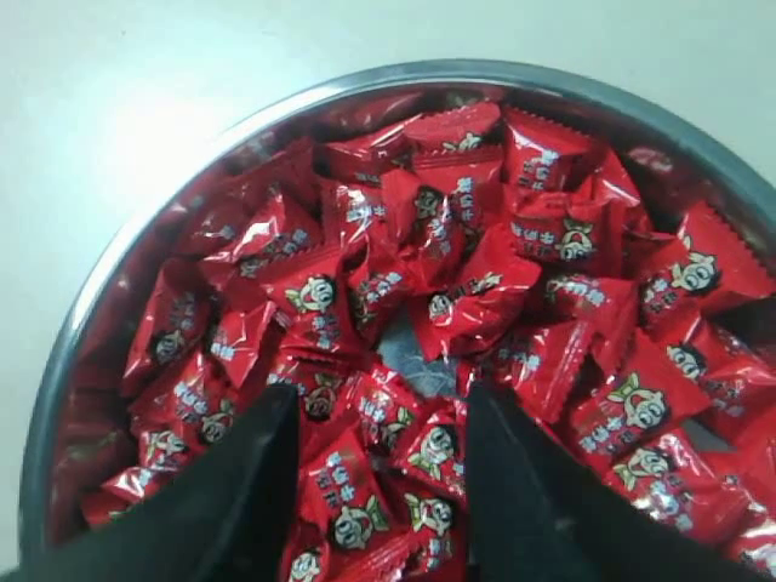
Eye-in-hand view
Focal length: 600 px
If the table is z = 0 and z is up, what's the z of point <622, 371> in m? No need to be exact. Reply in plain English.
Measured up from the table, point <622, 371> is at 0.02 metres.
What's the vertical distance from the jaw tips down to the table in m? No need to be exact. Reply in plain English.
The fingertips are 0.08 metres off the table.
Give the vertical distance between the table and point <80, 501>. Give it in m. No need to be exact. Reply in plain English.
Point <80, 501> is 0.03 metres above the table.
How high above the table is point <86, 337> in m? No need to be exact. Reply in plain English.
Relative to the table, the height of point <86, 337> is 0.04 metres.
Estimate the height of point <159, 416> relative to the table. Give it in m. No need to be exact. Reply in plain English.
Point <159, 416> is 0.02 metres above the table.
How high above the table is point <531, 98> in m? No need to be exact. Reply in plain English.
Point <531, 98> is 0.03 metres above the table.
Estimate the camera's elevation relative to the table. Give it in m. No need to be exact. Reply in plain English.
The lens's height over the table is 0.20 metres.
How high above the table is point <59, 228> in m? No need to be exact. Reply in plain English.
Measured up from the table, point <59, 228> is at 0.00 metres.
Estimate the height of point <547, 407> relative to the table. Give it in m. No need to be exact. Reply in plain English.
Measured up from the table, point <547, 407> is at 0.02 metres.
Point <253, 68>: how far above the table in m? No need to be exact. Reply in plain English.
Relative to the table, the height of point <253, 68> is 0.00 metres.
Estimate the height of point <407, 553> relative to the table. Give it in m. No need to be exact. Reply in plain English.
Measured up from the table, point <407, 553> is at 0.03 metres.
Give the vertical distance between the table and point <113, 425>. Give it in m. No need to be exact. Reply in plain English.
Relative to the table, the height of point <113, 425> is 0.02 metres.
